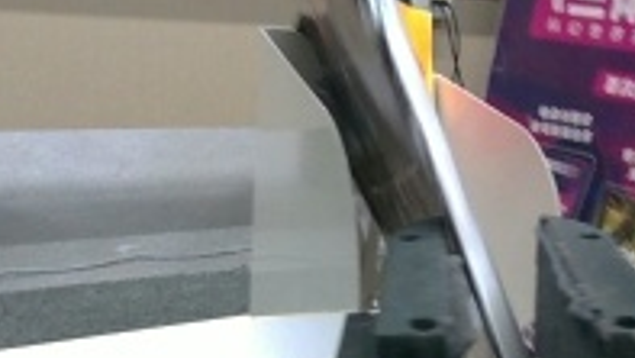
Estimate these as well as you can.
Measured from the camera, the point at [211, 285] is 1.629 m away.
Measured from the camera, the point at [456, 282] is 0.092 m away.
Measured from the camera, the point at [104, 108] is 1.498 m away.
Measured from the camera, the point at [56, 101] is 1.463 m away.
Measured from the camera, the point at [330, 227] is 0.198 m away.
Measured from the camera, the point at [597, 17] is 0.255 m away.
